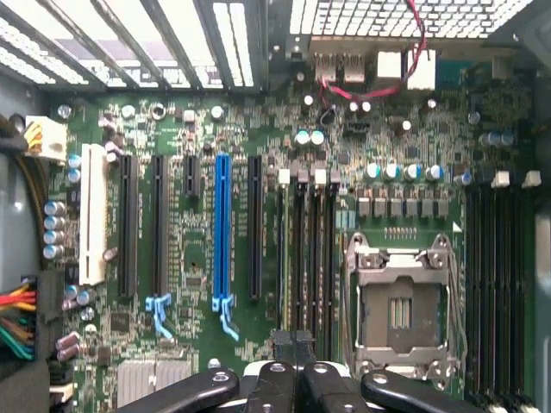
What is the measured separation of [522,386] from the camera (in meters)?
0.219

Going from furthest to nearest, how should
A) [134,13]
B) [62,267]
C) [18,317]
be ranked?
1. [62,267]
2. [18,317]
3. [134,13]

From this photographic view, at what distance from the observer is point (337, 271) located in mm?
223

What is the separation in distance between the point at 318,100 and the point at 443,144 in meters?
0.089

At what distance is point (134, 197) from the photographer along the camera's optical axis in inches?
8.64

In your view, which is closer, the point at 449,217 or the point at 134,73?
the point at 134,73

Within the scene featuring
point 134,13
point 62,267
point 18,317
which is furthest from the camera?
point 62,267

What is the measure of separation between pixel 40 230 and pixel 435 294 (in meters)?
0.261

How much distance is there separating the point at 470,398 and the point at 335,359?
9.2cm

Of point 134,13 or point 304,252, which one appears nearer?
point 134,13

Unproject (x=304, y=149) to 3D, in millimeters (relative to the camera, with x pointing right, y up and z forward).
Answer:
(19, 38, 226)

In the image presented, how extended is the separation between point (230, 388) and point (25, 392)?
16.1cm

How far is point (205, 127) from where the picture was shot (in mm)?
226

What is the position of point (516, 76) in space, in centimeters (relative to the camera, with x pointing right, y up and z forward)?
(16.4, 8.9, 23.0)

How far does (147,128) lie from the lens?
22.5 centimetres

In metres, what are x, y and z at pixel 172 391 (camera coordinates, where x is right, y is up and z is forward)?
(-0.025, -0.045, 0.081)

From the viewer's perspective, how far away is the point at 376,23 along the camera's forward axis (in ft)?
0.590

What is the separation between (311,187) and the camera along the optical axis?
0.718 feet

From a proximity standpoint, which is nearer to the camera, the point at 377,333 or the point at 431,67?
the point at 431,67

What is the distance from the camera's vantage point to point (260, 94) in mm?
226

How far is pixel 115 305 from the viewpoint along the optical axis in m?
0.221

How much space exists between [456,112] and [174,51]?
0.600ft

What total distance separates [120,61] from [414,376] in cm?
26.2
